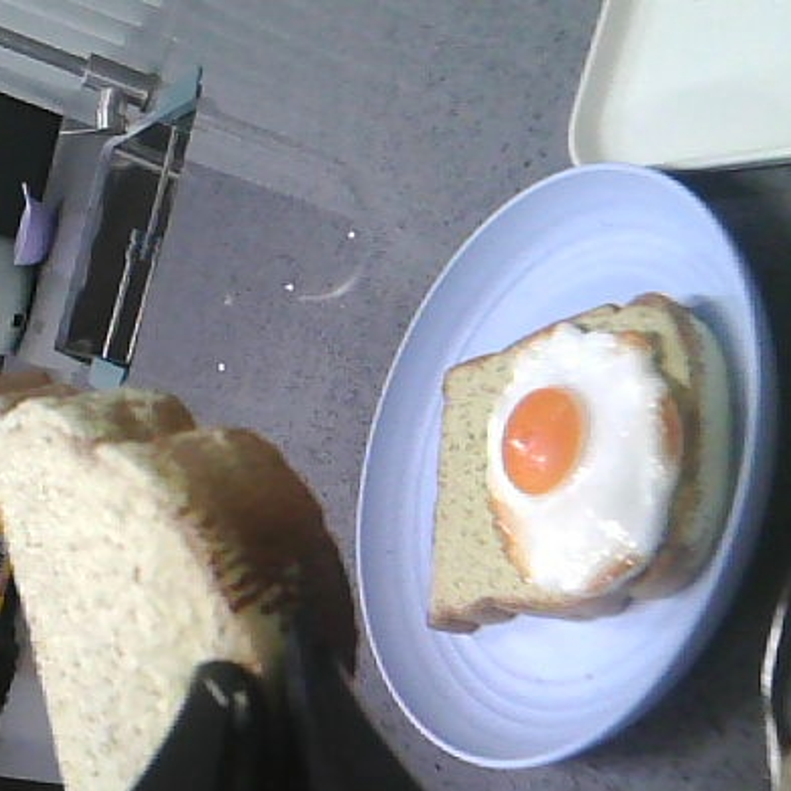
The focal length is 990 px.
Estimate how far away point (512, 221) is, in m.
0.405
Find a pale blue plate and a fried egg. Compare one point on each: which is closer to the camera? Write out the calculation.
Pale blue plate: pixel (524, 692), depth: about 36.5 cm
Fried egg: pixel (583, 433), depth: about 32.3 cm
Depths: 32.3 < 36.5
Closer: fried egg
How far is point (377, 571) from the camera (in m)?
0.450
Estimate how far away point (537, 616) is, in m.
0.350
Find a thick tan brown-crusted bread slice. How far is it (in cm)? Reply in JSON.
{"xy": [480, 587], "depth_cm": 36.9}
